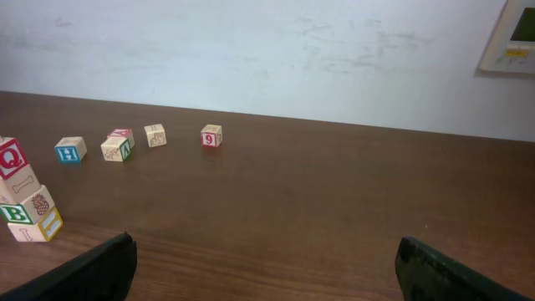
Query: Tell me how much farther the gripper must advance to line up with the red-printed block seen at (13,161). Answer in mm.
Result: 155 mm
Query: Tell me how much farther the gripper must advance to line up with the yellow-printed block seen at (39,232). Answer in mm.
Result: 154 mm
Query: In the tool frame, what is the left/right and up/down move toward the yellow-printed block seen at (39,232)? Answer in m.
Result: 0.245 m left / 0.132 m down
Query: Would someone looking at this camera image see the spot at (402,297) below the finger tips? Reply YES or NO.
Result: YES
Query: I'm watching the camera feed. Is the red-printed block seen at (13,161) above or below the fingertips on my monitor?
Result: above
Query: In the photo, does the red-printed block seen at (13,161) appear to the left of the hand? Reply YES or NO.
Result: YES
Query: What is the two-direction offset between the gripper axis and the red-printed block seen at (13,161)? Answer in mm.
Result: 241 mm left / 46 mm down
